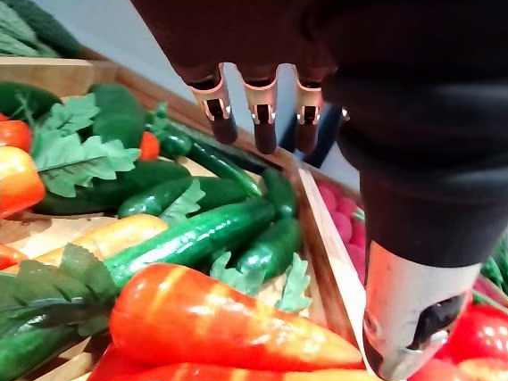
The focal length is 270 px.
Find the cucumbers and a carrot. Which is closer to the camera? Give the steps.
Cucumbers: at (201, 236), depth ≈ 20.6 cm
Carrot: at (224, 326), depth ≈ 12.6 cm
Comparison: 12.6 < 20.6
Closer to the camera: carrot
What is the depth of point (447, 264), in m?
0.07
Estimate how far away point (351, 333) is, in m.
0.17
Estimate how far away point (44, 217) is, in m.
0.21
